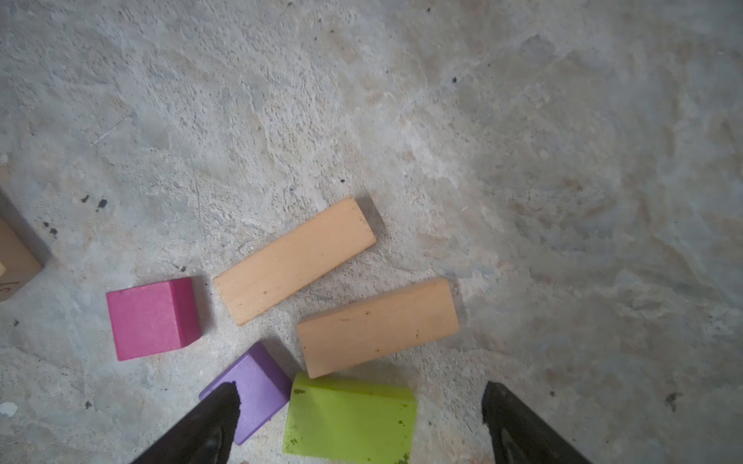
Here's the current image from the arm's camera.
If this image loads line by line from the top down, which of the pink block located at (153,311) or the lime-green block located at (352,419) appears on screen first? the pink block
Packing a shelf left to right in the order shown in the photo, does the pink block located at (153,311) go in before or after the lime-green block located at (352,419)? before
If the pink block located at (153,311) were moved to the opposite side of the gripper, would it then be to the right of the gripper from the camera's view? yes
